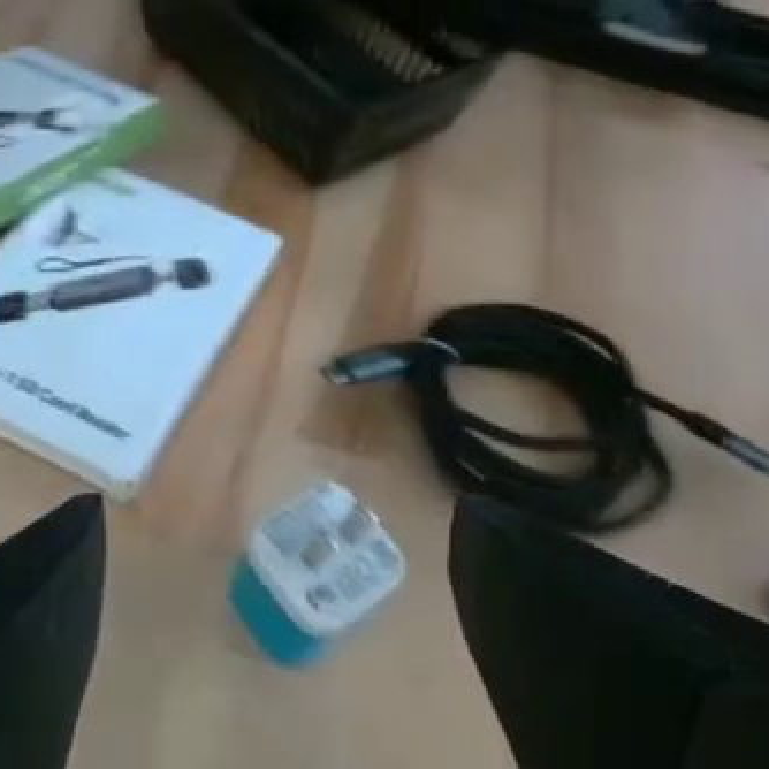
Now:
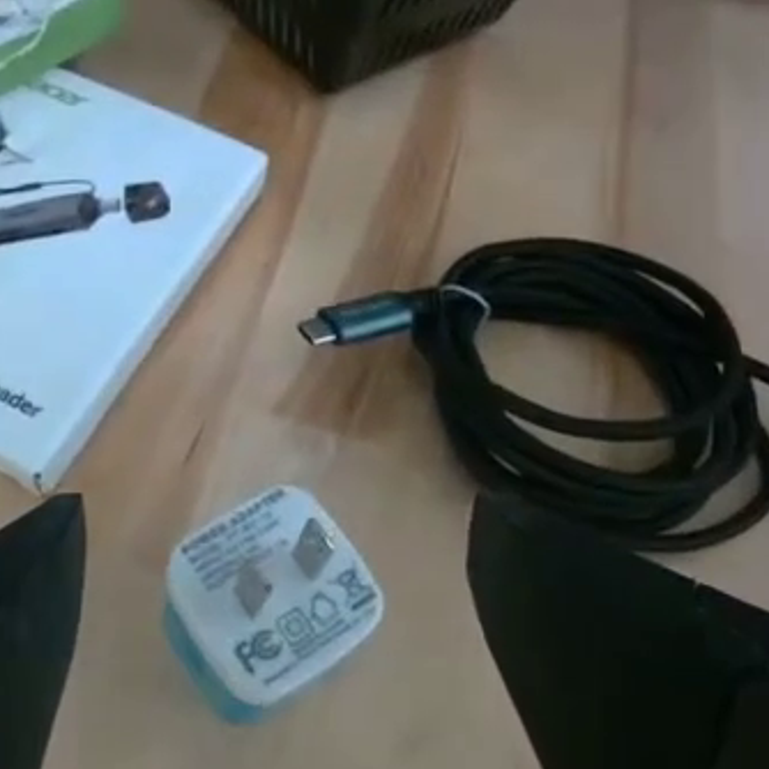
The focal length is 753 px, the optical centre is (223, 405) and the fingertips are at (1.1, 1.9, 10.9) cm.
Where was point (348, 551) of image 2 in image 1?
[377, 528]
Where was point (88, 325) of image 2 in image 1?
[157, 370]
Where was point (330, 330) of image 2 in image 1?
[343, 373]
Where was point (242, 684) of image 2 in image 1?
[310, 621]
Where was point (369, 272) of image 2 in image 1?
[362, 329]
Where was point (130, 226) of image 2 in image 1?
[180, 293]
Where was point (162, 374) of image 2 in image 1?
[208, 410]
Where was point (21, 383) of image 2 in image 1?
[112, 414]
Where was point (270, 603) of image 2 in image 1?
[326, 564]
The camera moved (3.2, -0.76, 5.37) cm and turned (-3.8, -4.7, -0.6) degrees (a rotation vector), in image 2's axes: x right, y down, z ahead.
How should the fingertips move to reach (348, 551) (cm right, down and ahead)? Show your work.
In image 1: (377, 528)
Lens distortion: small
Without the rotation = (377, 528) rotated by (3.8, 4.7, 0.6) degrees = (440, 481)
Disparity in x = 440 - 348 = 92 px
Pixels from centre = 440 - 223 = 217 px
Depth = (focal length × move right - pixels from centre × move ahead) / disparity = (753 × 3.2 - 217 × 5.37) / 92 = (2409.6 - 1165.29) / 92 = 1244.31 / 92 = 13.5 cm
Right of the camera = (x - centre x) × depth / focal length = (348 - 223) × 13.5 / 753 = 2.2 cm
Down from the camera = (y - centre y) × depth / focal length = (551 - 405) × 13.5 / 753 = 2.6 cm
From the fingertips = (right, down, depth) - fingertips = (2.2, 2.6, 13.5) - (1.1, 1.9, 10.9) = (1.1, 0.7, 2.6) cm
Is that point where the fingertips would close? no
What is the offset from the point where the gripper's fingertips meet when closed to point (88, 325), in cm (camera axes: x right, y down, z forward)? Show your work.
In image 1: (157, 370)
Lens distortion: small
Without the rotation = (157, 370) rotated by (3.8, 4.7, 0.6) degrees = (219, 320)
Disparity in x = 219 - 88 = 131 px
Pixels from centre = 219 - 223 = -4 px
Depth = (focal length × move right - pixels from centre × move ahead) / disparity = (753 × 3.2 - (-4) × 5.37) / 131 = (2409.6 - (-21.48)) / 131 = 2431.08 / 131 = 18.6 cm
Right of the camera = (x - centre x) × depth / focal length = (88 - 223) × 18.6 / 753 = -3.3 cm
Down from the camera = (y - centre y) × depth / focal length = (325 - 405) × 18.6 / 753 = -2.0 cm
From the fingertips = (right, down, depth) - fingertips = (-3.3, -2.0, 18.6) - (1.1, 1.9, 10.9) = (-4.4, -3.9, 7.7) cm
Is that point where the fingertips would close? no
